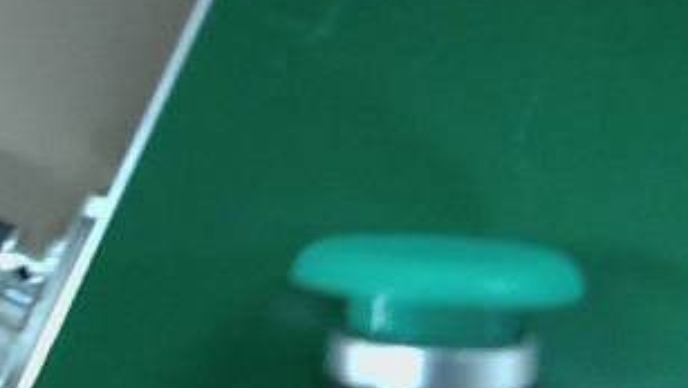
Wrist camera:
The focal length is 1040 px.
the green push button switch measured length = 1.6 inches
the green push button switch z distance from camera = 5.7 inches
